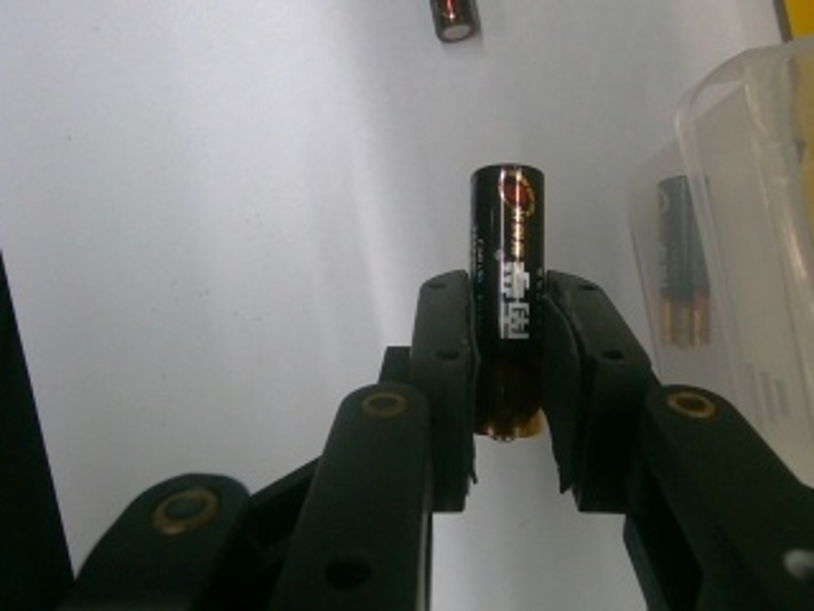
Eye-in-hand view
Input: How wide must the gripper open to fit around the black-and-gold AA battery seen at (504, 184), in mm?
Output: 11 mm.
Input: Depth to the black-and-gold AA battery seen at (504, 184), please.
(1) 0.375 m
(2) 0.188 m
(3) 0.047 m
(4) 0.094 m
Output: (4) 0.094 m
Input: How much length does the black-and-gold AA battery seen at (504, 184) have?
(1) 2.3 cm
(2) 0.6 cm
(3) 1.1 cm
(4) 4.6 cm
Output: (4) 4.6 cm
